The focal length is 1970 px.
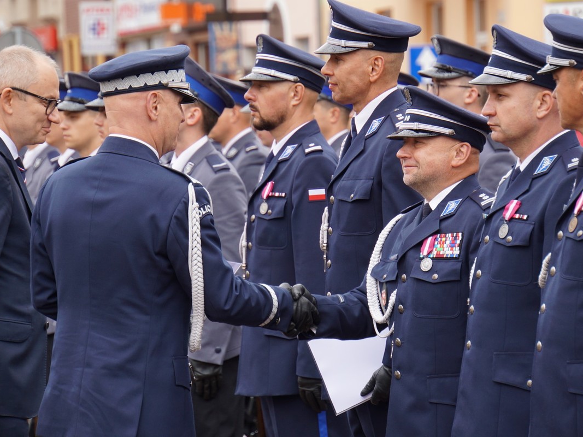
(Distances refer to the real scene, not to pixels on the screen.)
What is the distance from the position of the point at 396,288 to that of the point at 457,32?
25.7 meters

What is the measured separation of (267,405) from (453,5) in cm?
2395

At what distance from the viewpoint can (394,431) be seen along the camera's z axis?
8549 mm

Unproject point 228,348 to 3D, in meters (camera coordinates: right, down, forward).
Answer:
(-0.40, 0.81, 12.33)

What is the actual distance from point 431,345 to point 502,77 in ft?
3.81

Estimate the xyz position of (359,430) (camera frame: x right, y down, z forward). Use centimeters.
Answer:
(34, 105, 977)

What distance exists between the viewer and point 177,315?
7.71 meters

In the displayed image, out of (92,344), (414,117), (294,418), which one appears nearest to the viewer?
(92,344)

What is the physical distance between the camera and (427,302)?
328 inches

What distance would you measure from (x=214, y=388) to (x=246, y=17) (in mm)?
26823

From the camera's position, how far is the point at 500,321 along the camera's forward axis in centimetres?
759

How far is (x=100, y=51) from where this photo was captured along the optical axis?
115 feet

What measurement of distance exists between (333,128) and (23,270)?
8.56 meters

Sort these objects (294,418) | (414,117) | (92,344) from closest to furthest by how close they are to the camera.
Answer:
(92,344)
(414,117)
(294,418)

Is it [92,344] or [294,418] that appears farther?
[294,418]

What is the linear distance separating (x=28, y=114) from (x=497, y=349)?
3.02 m

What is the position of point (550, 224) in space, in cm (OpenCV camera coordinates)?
(97, 2, 736)

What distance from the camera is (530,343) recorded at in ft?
24.7

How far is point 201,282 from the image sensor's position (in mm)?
7560

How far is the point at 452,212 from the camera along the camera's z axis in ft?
28.0

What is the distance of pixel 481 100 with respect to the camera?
13.6m

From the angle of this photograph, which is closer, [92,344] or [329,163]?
[92,344]

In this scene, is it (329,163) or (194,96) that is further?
(329,163)
